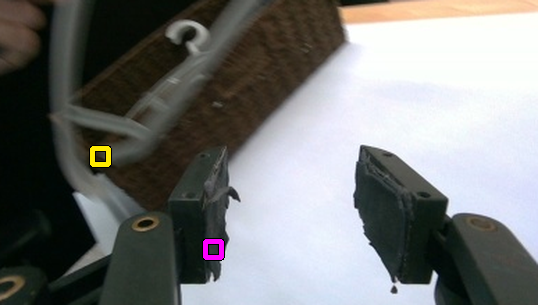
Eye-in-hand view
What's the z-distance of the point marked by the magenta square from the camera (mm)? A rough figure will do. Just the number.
81
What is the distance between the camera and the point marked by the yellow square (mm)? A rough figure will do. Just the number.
280
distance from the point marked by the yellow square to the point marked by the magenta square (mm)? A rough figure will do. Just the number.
246
